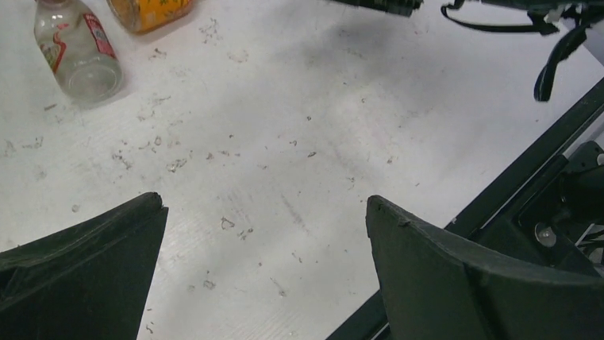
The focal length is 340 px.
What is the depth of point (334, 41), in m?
0.446
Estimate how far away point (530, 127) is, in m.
0.472
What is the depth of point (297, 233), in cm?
35.6
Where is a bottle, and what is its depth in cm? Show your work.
Pixel: (70, 34)
Edges: (40, 49), (97, 19)
Span in pixels = sqrt((97 - 40)^2 + (49 - 19)^2) = 64 px
Physical span ≈ 5.9 cm
Distance = focal length * physical span / span in pixels = 340 * 5.9 / 64 = 31.3 cm
